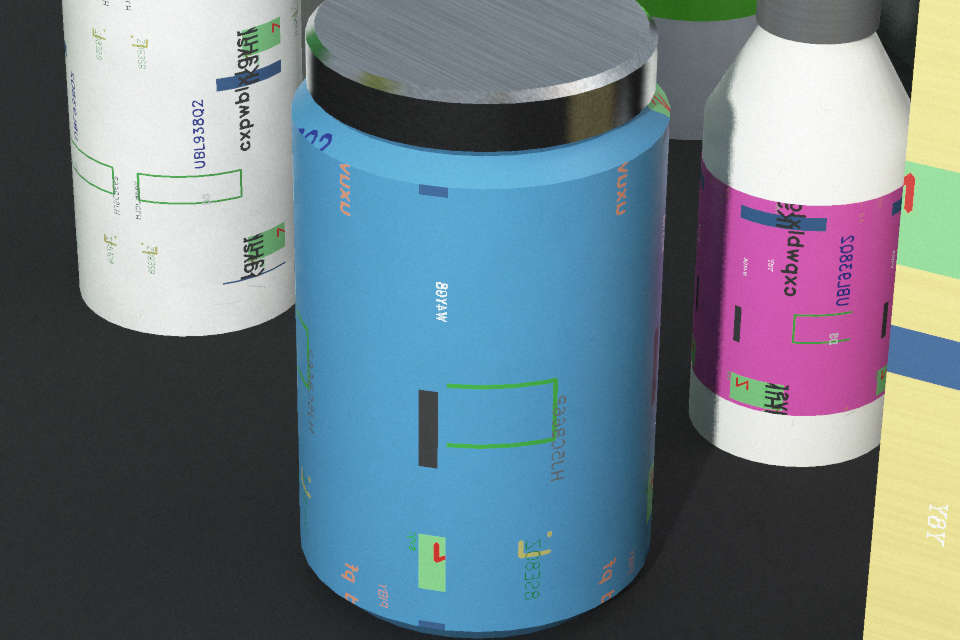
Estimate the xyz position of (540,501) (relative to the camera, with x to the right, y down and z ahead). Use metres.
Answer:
(0.014, 0.040, 0.657)

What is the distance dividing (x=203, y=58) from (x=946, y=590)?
25.6 cm

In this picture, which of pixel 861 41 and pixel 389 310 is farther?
pixel 861 41

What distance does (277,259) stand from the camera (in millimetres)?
806

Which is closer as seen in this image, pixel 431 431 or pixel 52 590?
pixel 431 431

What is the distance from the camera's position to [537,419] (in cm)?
64.7

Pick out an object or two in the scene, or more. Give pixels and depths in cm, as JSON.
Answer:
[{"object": "bottle", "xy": [799, 237], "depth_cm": 71.6}]

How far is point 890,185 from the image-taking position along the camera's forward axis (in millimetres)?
717

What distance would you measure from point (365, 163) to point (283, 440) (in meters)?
0.148

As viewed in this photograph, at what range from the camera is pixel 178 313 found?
31.51 inches

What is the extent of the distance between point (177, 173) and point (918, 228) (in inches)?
10.11

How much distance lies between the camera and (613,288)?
0.642 meters

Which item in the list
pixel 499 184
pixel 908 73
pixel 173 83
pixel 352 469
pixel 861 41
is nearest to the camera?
pixel 499 184

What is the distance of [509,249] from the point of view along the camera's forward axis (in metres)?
0.625

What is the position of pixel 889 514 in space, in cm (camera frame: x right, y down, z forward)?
(8.6, 4.1, 61.9)

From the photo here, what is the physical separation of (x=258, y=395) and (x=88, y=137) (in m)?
0.084

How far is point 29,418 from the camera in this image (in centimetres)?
76.4

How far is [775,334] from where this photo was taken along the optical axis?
730 millimetres
